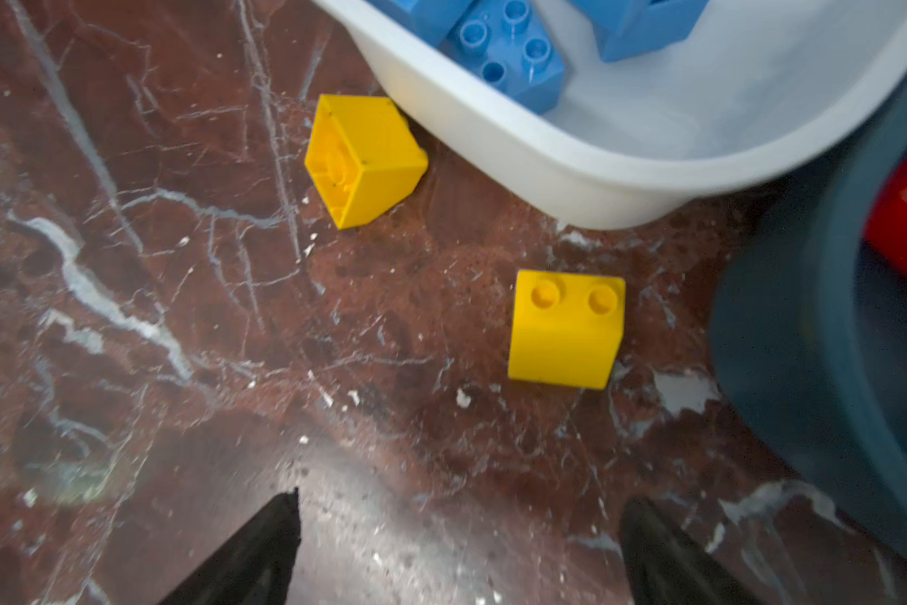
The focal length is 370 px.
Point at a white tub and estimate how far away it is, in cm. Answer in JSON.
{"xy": [675, 125], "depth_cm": 13.4}
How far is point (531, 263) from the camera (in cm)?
14.0
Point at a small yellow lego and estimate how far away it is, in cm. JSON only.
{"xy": [365, 156], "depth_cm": 12.3}
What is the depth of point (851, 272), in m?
0.067
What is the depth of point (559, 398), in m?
0.133
